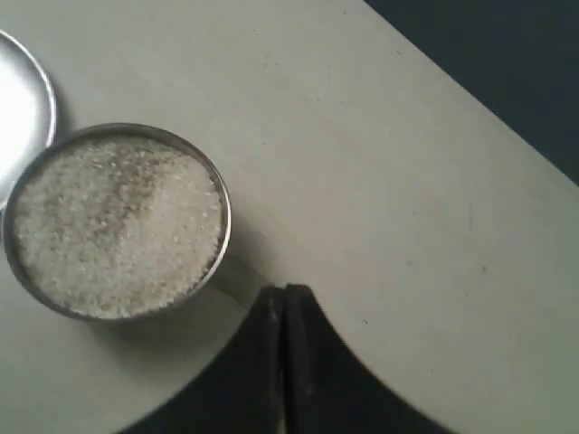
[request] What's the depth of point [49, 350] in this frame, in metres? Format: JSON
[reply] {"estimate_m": 0.306}
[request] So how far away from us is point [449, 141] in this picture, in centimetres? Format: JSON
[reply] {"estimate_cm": 48.5}
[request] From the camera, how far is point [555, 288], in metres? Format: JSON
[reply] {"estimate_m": 0.461}
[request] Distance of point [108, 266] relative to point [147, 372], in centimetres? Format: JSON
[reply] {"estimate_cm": 9.0}
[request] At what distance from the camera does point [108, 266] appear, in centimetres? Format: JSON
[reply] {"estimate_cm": 28.4}
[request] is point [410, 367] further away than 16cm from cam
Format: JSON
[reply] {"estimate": true}
